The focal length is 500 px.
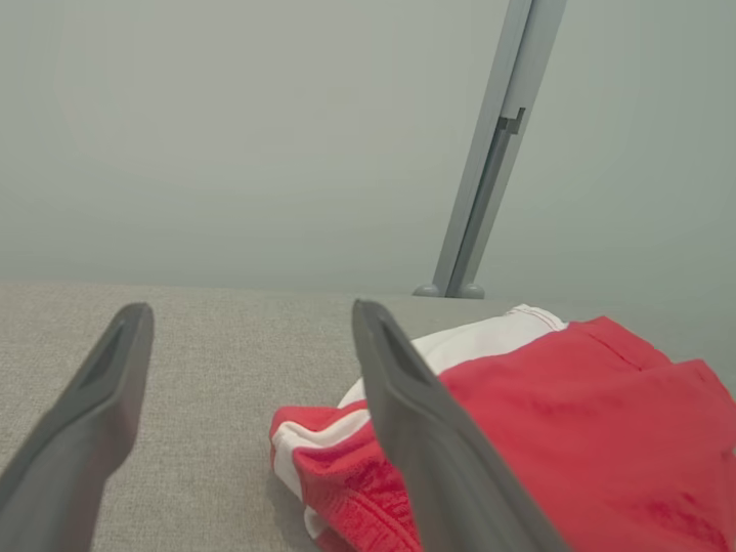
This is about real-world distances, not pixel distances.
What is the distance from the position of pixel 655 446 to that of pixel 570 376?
0.205 feet

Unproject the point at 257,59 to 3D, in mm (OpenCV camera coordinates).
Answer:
(-133, -262, 596)

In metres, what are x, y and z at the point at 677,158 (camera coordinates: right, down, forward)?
(0.439, -0.170, 0.823)

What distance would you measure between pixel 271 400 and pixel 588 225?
27.07 inches

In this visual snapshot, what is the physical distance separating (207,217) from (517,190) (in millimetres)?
448

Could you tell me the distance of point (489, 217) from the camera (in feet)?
2.617

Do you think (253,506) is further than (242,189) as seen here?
No

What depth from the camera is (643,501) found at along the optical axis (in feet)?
0.820

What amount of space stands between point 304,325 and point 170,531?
7.96 inches

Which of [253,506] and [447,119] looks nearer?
[253,506]

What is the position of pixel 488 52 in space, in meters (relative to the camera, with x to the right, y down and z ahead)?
(0.148, -0.282, 0.677)

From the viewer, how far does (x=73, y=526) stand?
0.191 feet

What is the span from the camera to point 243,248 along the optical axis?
69.8cm

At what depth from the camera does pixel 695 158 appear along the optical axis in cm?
82.9

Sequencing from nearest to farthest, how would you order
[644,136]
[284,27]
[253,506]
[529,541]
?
[529,541] → [253,506] → [284,27] → [644,136]

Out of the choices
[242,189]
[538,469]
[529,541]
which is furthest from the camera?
[242,189]

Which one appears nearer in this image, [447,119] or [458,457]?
[458,457]

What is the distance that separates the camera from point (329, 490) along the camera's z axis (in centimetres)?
19.7

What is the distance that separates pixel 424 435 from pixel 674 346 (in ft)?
1.505

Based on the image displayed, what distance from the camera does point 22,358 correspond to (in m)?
0.281

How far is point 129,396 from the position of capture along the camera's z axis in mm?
77

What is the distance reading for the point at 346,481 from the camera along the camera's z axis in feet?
0.640

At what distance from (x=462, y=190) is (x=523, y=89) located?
150 mm
